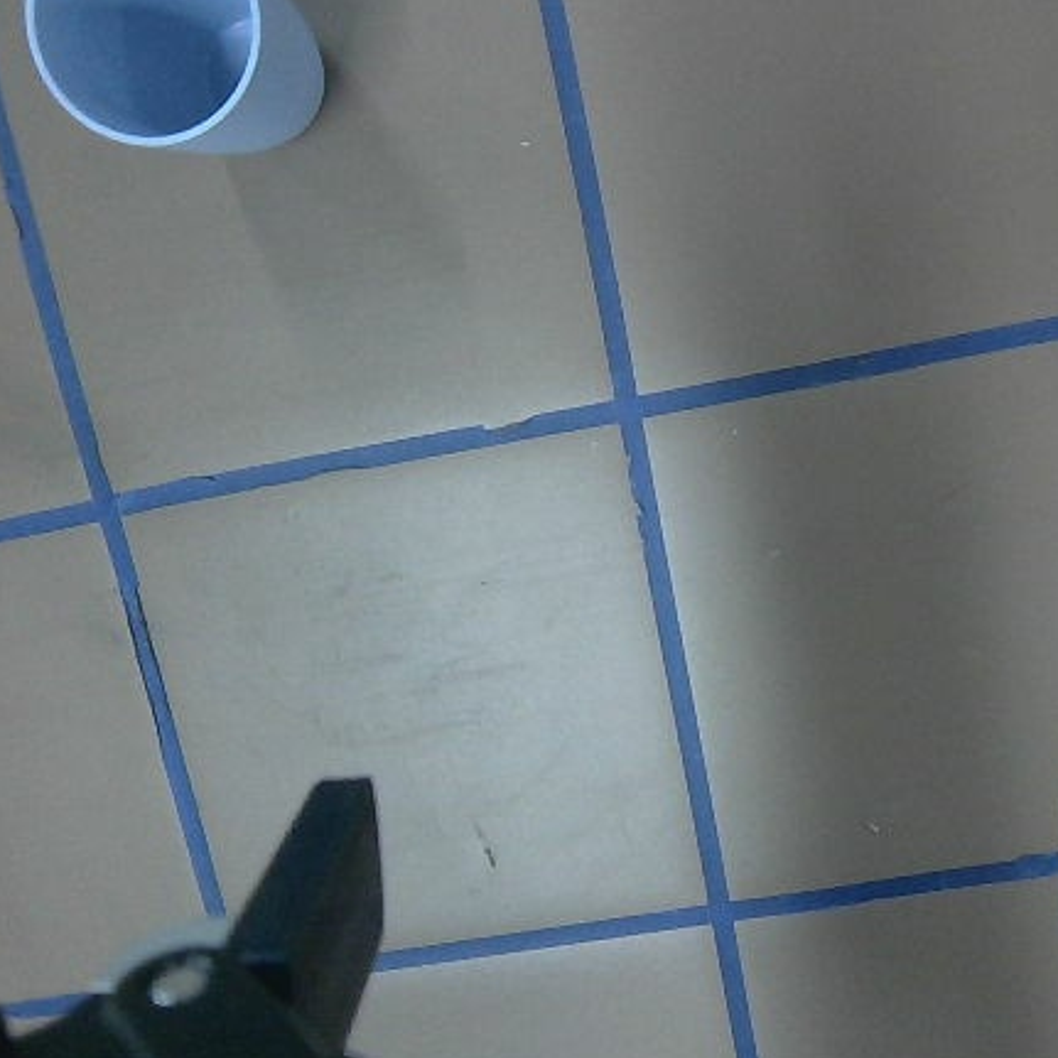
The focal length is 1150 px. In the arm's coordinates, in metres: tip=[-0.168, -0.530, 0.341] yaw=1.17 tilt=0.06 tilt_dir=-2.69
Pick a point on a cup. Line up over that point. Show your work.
Cup: pixel (168, 42)
Going straight down, the gripper lands at: (718, 474)
Gap right in the picture ≈ -0.216 m
Gap up in the picture ≈ 0.178 m
Picture right, in the arm's axes = (cos(yaw), sin(yaw)) = (cos(1.17), sin(1.17)) = (0.390, 0.921)
Picture up, in the arm's axes = (-sin(yaw), cos(yaw)) = (-0.921, 0.390)
Move = gap right × picture right + gap up × picture up = -0.216 × (0.390, 0.921) + 0.178 × (-0.921, 0.390) = (-0.248, -0.130) m
New position = tip + move = (-0.168, -0.530) + (-0.248, -0.130) = (-0.416, -0.660) m
Distance to move = √((-0.248)² + (-0.130)²) = 0.280 m
Lined up before the move (within 0.02 m)? 0.280 ≥ 0.02, so no
